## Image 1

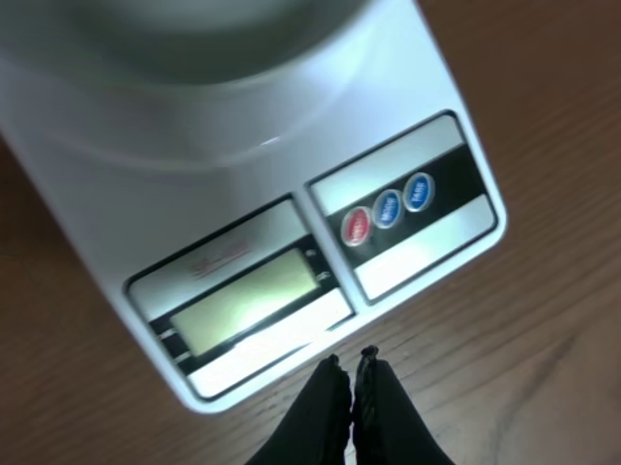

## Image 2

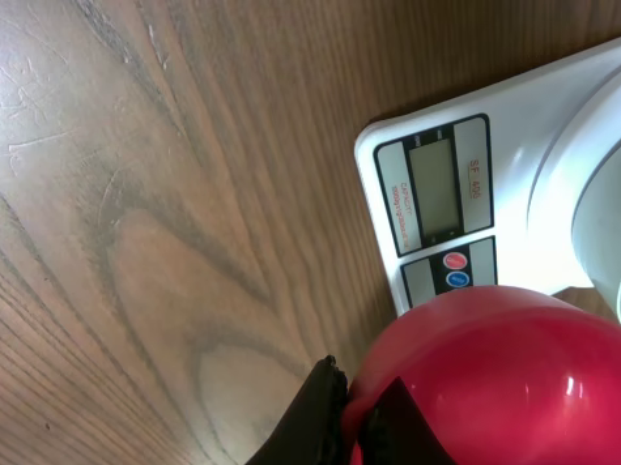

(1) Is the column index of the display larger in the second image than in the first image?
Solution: yes
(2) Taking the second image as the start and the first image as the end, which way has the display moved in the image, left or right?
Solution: left
